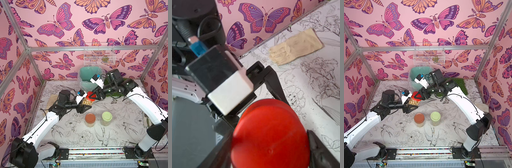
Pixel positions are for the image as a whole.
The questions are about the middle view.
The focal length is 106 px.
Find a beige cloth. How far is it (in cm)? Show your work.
Location: (296, 46)
Opposite edges: (269, 58), (318, 37)
Apparent size = √((318 − 269)² + (58 − 37)²) = 53 px
True size ≈ 25.0 cm
Distance = focal length × true size / apparent size = 106 × 25.0 / 53 = 50.0 cm
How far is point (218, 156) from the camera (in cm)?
6.8
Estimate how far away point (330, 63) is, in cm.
43.2
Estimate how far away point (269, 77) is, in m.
0.179
